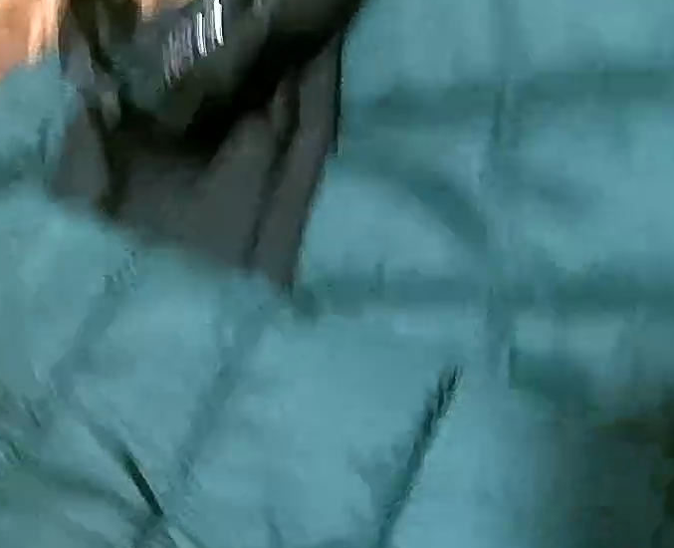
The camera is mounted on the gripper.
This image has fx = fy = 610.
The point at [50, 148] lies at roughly 23.8 centimeters from the camera.
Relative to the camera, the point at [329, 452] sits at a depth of 12.8 centimeters.
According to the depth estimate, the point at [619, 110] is 12.5 centimeters from the camera.
